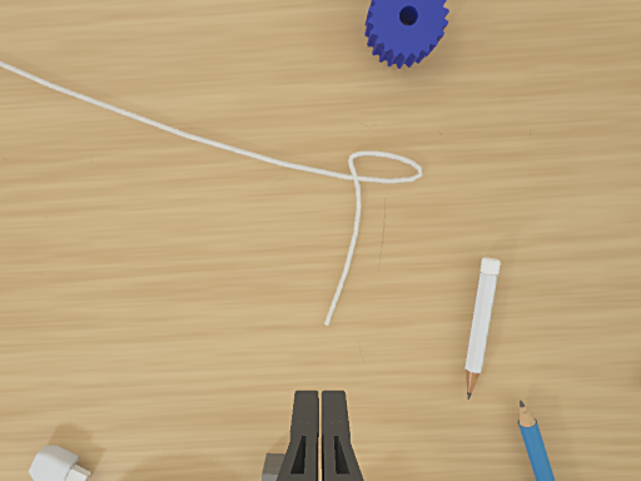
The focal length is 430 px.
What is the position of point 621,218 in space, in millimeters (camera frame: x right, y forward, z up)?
(186, 268, 14)

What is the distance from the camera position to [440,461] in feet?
0.970

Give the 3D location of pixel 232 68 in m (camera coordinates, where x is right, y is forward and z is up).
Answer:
(-0.053, 0.259, 0.103)

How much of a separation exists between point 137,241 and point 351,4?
19.4cm

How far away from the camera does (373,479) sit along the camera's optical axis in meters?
0.298

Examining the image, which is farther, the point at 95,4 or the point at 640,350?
the point at 640,350

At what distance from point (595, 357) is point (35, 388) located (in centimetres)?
37.1

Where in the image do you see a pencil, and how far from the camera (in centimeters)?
[481, 321], 27.0 centimeters

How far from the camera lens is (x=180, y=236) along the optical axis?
0.275 metres

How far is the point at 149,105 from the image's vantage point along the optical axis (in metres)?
0.263

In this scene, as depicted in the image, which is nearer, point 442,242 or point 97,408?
point 442,242

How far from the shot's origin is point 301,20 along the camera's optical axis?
254 millimetres

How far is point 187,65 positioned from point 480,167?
187 millimetres

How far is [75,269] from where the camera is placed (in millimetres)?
280

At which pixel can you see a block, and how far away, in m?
[272, 466], 0.283 m

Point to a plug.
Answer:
(56, 465)

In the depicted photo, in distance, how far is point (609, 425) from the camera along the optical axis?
0.949 feet

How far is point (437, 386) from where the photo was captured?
28.7 centimetres

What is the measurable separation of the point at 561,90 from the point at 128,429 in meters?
0.351

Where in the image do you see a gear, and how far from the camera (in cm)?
[401,35], 23.2 cm
